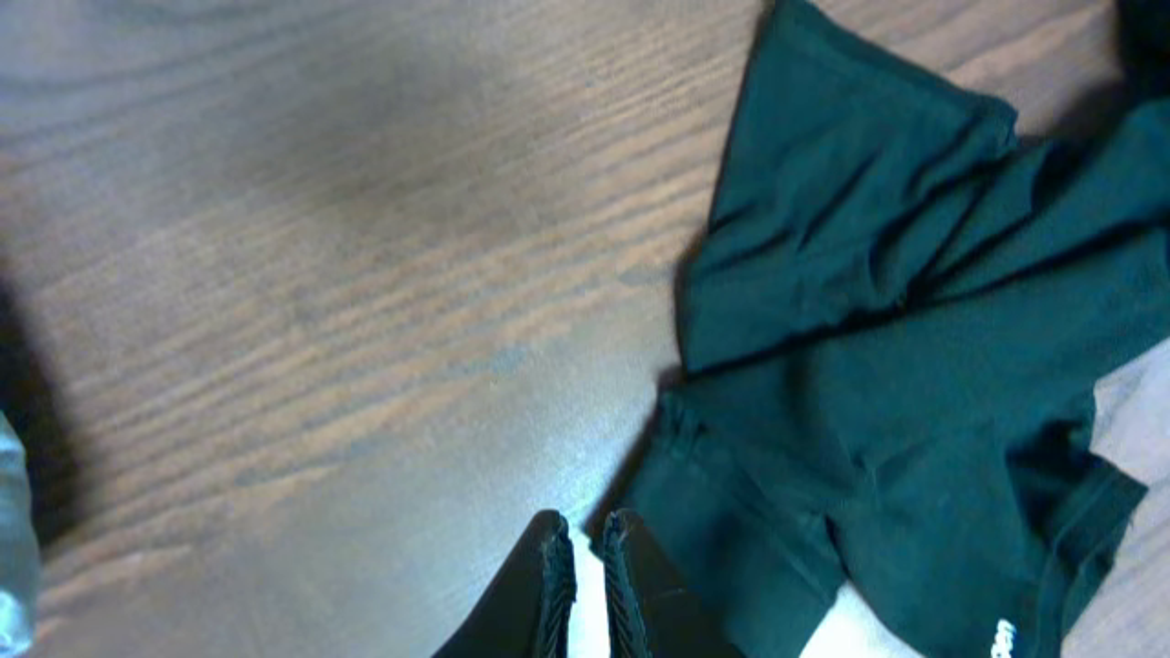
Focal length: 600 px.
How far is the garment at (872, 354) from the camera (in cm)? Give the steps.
Real size ≈ 23.1 cm
Opposite edges: (681, 302), (1091, 415)
Apparent size = √((1091 − 681)² + (415 − 302)²) = 425 px
Distance from the camera = focal length × real size ÷ apparent size = 600 × 23.1 ÷ 425 = 32.6 cm
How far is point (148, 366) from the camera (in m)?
0.28
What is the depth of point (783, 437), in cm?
28.4
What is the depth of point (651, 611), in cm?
6.4
